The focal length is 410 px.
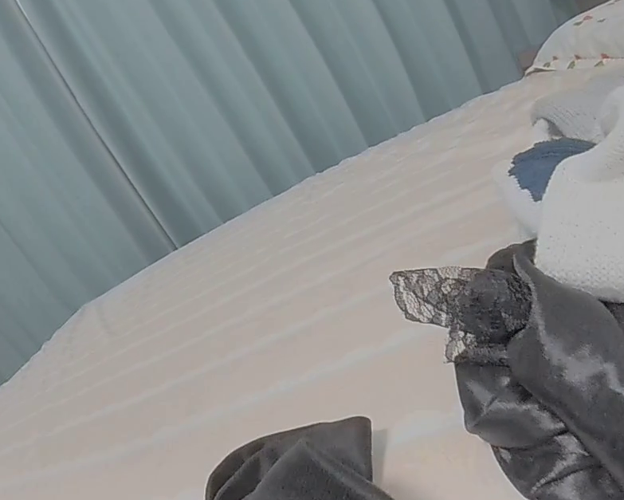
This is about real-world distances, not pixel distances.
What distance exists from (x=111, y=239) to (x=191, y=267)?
885mm

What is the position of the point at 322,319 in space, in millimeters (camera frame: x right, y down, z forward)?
(8, 55, 325)

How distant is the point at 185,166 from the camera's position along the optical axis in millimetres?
1433

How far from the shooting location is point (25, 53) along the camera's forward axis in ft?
4.230

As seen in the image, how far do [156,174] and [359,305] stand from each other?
131.6 cm

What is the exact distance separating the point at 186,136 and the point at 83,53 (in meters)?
0.485

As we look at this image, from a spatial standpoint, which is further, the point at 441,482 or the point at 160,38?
the point at 160,38

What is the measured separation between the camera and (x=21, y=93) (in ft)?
4.406

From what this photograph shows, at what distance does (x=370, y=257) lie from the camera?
388 mm

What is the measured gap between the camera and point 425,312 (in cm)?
15.8

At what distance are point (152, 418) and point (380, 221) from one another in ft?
1.028

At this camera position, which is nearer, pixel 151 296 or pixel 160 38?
pixel 151 296

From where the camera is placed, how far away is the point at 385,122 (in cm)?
134.6

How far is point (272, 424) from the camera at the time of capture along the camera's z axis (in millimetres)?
234

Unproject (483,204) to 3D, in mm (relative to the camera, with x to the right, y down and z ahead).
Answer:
(156, -45, 367)

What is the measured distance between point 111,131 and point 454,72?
46.11 inches

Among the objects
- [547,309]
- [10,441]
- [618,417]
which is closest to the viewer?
[618,417]

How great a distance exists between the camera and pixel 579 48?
734mm

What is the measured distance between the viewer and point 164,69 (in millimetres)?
1326

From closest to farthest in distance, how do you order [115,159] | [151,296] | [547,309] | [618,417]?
1. [618,417]
2. [547,309]
3. [151,296]
4. [115,159]

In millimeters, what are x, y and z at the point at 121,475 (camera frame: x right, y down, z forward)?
(-146, 163, 262)

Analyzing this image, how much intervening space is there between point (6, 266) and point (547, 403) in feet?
6.766

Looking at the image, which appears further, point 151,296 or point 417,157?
point 151,296
